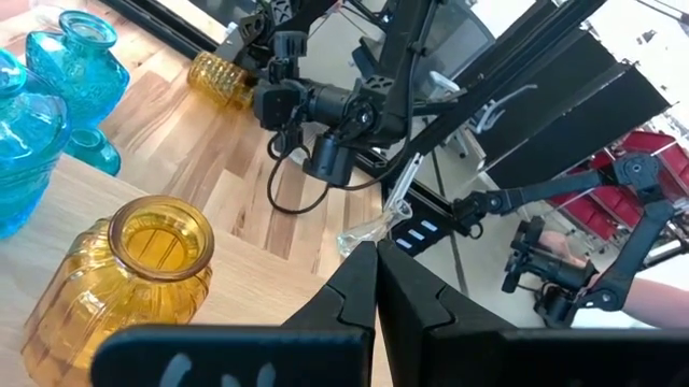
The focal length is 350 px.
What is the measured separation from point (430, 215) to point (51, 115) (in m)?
0.757

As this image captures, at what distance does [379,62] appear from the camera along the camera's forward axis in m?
0.449

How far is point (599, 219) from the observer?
416.7 centimetres

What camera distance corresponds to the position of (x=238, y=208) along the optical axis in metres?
0.492

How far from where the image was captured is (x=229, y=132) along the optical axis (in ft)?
1.878

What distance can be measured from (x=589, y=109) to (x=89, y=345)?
423.6cm

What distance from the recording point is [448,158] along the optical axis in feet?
12.462

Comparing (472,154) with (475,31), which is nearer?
(475,31)

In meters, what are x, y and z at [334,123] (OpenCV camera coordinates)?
(-0.017, -0.102, 0.484)

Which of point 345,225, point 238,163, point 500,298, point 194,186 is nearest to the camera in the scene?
point 194,186

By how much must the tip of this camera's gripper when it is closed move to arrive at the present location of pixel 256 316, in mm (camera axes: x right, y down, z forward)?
(-76, 69, 145)

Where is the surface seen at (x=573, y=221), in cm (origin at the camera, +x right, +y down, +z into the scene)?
(280.6, 31.7, 428.3)

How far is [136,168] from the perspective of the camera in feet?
1.399

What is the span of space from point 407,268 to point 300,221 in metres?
0.480

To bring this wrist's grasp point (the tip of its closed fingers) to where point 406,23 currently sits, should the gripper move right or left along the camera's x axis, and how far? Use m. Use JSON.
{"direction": "right", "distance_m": 0.062}

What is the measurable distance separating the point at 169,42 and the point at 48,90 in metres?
0.513

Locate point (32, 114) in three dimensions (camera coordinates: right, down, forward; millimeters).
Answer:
(-138, -36, 151)

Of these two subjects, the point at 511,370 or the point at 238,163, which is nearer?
the point at 511,370

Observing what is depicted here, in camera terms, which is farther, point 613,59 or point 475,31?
point 613,59

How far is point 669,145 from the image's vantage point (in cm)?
347.2

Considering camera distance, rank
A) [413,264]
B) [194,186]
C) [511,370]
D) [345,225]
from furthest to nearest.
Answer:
[345,225]
[194,186]
[413,264]
[511,370]

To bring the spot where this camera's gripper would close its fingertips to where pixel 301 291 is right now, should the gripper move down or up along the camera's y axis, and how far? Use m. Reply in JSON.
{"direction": "down", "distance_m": 0.062}

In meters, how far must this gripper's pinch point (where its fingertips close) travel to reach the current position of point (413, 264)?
0.025

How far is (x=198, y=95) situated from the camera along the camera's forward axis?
1.893 feet

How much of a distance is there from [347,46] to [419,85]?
121.2 centimetres

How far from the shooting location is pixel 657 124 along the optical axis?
3.463 metres

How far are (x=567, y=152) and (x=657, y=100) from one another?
83.5 cm
